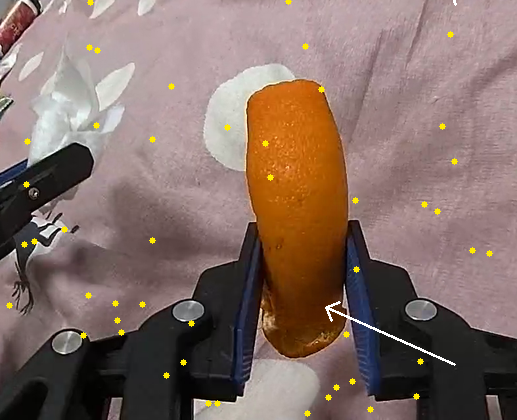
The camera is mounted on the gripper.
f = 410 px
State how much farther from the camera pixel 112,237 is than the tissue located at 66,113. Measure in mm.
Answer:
55 mm
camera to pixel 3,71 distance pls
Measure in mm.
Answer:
701 mm
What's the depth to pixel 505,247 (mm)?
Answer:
137 mm
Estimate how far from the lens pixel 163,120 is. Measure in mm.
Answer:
281 mm
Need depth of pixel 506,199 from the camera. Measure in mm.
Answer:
142 mm
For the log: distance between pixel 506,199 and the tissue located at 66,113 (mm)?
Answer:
213 mm
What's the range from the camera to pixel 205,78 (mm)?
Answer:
279 mm
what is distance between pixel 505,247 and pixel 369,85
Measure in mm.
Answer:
116 mm
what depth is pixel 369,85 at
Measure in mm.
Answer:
207 mm
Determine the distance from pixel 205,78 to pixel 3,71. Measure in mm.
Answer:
688 mm
